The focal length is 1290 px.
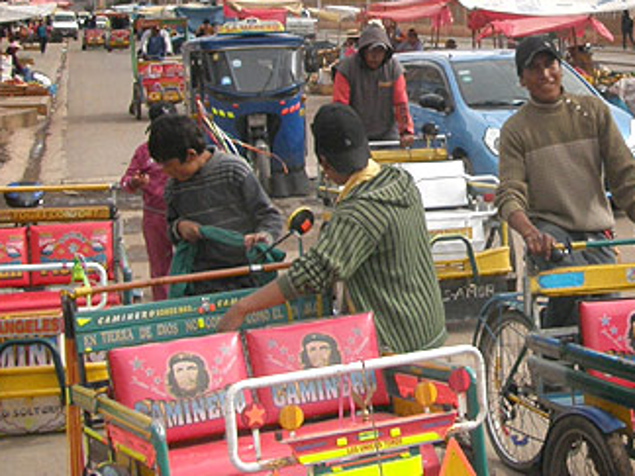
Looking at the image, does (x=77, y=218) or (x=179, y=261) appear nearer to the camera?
(x=179, y=261)

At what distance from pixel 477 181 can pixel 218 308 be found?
5.77 m

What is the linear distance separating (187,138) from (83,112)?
2549 centimetres

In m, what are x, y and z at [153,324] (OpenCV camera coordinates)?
(-0.67, 0.35, 5.33)

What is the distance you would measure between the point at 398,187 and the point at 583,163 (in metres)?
1.72

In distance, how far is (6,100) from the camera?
3222 centimetres

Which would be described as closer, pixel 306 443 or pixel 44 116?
pixel 306 443

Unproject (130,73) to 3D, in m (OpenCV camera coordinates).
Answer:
(-6.62, -5.83, 45.87)

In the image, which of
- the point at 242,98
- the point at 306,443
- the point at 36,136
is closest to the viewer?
the point at 306,443

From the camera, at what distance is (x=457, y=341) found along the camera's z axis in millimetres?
9144

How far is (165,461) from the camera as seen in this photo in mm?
3976

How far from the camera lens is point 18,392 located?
7.44 metres

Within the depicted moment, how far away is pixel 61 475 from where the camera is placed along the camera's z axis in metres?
6.82

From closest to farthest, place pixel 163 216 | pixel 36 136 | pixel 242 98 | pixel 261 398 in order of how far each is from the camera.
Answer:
pixel 261 398, pixel 163 216, pixel 242 98, pixel 36 136

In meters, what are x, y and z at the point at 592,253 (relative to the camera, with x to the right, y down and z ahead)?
(1.35, 0.08, 6.32)

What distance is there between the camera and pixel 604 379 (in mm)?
5003

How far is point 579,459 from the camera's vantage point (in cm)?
524

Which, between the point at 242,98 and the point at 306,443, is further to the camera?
the point at 242,98

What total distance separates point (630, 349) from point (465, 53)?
11.2 m

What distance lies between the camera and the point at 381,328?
5018mm

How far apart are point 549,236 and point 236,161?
164cm

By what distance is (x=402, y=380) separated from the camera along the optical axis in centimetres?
501

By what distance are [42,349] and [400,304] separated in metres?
3.29
